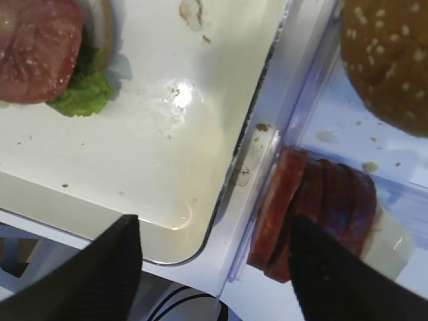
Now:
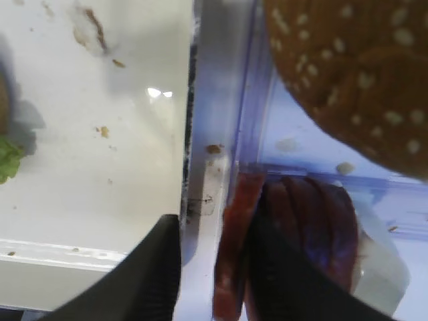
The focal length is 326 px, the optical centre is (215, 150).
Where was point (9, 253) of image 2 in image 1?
[62, 185]
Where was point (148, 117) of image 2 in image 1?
[216, 88]
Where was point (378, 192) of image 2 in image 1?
[395, 194]
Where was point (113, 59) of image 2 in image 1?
[203, 35]
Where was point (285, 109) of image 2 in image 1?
[331, 104]
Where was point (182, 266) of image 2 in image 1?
[207, 229]
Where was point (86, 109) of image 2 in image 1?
[169, 71]
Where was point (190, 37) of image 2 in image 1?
[269, 29]
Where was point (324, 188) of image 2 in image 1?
[353, 169]
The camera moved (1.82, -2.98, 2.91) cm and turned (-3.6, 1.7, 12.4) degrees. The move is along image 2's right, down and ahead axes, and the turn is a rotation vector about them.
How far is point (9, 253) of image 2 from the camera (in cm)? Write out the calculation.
Match in image 1: (62, 185)
Lens distortion: small
With the camera's turn undone = (62, 185) rotated by (3.6, -1.7, -12.4) degrees = (60, 198)
Parallax in y = 198 - 253 = -55 px
Pixels from centre = 198 - 150 = 48 px
Depth = (focal length * move down - pixels from centre * move ahead) / parallax = (326 * (-2.98) - 48 * 2.91) / (-55) = (-971.48 - 139.68) / (-55) = -1111.16 / (-55) = 20.2 cm
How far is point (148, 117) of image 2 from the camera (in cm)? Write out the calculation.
Match in image 1: (216, 88)
Lens distortion: small
With the camera's turn undone = (216, 88) rotated by (3.6, -1.7, -12.4) degrees = (191, 69)
Parallax in y = 69 - 117 = -48 px
Pixels from centre = 69 - 150 = -81 px
Depth = (focal length * move down - pixels from centre * move ahead) / parallax = (326 * (-2.98) - (-81) * 2.91) / (-48) = (-971.48 - (-235.71)) / (-48) = -735.77 / (-48) = 15.3 cm
